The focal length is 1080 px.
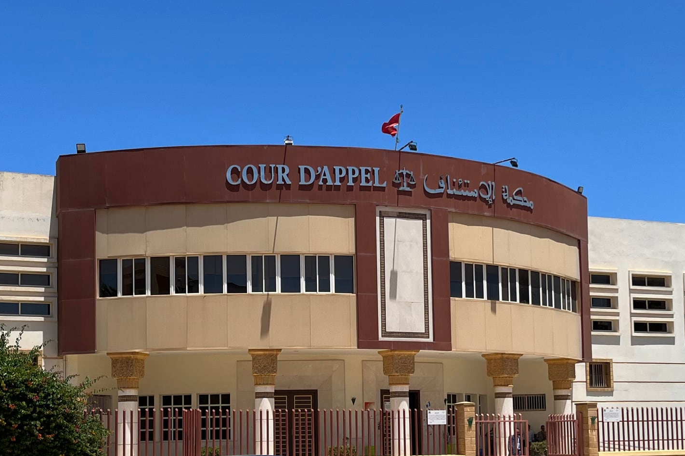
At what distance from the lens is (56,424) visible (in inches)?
894

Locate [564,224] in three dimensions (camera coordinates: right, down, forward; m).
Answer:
(7.60, -0.12, 36.73)

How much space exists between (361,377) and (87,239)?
9.87 m

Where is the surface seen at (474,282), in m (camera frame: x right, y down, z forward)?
(4.09, 1.68, 33.31)

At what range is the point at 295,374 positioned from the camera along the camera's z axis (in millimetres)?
34675

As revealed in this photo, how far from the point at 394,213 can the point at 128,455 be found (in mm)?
10402

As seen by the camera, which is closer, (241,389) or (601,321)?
(241,389)

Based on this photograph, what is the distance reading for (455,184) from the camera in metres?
33.1

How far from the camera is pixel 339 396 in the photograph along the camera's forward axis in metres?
34.7

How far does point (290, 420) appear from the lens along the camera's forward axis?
34.6 meters

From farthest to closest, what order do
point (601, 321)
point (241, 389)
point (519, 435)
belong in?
point (601, 321) → point (241, 389) → point (519, 435)

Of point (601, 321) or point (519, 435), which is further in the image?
point (601, 321)

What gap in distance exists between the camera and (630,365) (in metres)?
41.8

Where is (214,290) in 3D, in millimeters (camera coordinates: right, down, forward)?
(-3655, 1793, 30834)

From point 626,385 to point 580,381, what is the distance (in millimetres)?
2122

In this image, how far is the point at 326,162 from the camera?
1249 inches

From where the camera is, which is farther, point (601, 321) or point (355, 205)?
point (601, 321)

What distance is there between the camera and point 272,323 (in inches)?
1207

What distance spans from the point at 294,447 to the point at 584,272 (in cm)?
1494

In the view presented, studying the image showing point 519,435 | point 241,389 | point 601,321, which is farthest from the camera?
point 601,321

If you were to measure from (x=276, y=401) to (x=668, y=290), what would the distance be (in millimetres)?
17689

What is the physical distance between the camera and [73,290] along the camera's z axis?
1255 inches

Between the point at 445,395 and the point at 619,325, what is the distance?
867 cm
